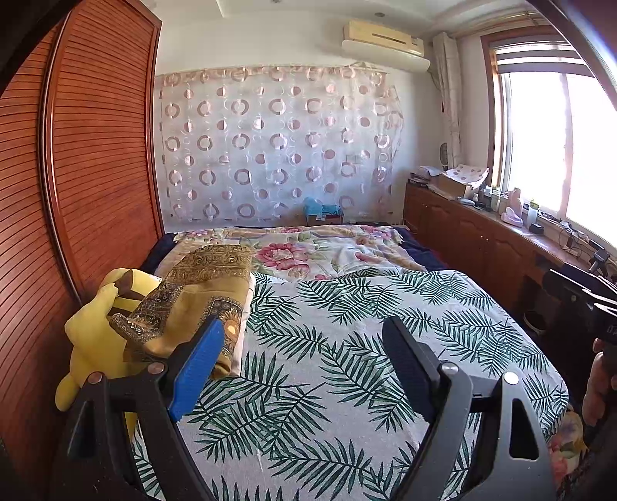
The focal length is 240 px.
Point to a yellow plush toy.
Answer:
[93,331]

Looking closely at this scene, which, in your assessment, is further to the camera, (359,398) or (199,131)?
(199,131)

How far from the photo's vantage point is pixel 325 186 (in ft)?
6.79

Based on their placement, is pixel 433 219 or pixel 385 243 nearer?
pixel 385 243

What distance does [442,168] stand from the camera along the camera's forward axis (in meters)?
2.00

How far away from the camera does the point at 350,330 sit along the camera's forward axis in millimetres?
309

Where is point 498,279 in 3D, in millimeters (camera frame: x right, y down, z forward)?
(1208, 128, 1098)

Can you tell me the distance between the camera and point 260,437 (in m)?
0.17

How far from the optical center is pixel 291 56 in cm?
151.2

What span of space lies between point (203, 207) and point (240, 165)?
51.7 cm

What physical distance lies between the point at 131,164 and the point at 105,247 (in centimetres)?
42.4

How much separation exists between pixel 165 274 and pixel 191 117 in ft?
5.12

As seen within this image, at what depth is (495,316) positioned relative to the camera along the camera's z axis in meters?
0.32

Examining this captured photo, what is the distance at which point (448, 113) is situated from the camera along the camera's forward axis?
5.234 feet

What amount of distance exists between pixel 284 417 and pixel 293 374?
0.183ft

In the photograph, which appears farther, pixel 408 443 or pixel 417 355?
pixel 408 443

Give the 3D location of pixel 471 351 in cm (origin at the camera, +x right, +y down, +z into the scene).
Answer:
(23.9, 13.2, 25.8)

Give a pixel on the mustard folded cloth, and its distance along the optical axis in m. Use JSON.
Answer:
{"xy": [200, 293], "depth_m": 0.312}

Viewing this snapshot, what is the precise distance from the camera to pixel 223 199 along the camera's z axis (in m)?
2.01
